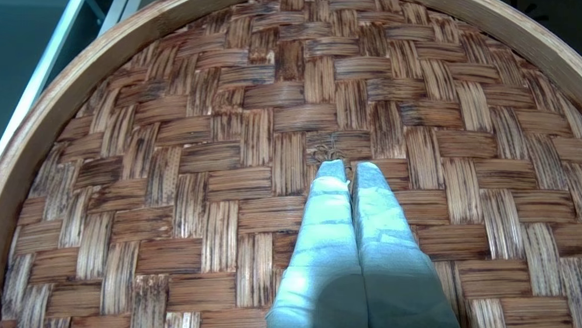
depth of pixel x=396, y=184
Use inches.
Around 5.8 inches.
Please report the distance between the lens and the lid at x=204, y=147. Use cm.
It's 16.6 centimeters away.
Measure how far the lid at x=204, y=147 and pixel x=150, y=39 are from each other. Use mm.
It's about 75 millimeters.
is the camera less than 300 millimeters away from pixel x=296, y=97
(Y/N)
Y
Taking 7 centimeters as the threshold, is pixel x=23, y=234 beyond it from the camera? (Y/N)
Y
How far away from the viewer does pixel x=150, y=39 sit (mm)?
Roughly 202 millimeters from the viewpoint.
